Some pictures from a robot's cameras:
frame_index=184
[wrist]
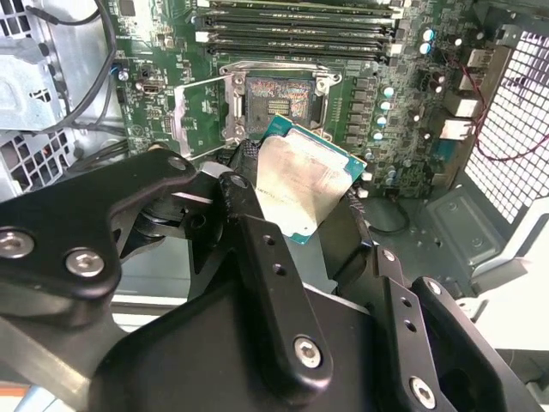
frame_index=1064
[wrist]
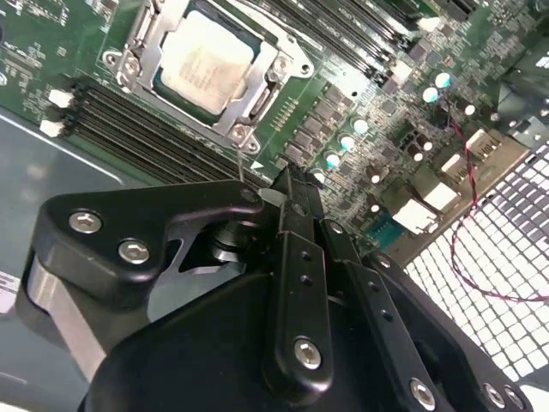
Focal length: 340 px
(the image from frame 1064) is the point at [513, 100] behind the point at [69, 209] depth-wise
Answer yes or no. Yes
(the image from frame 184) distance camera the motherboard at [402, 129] 0.312 metres
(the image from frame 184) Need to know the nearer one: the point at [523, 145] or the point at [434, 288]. The point at [434, 288]
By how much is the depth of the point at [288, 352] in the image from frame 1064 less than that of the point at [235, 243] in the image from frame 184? 0.027 metres
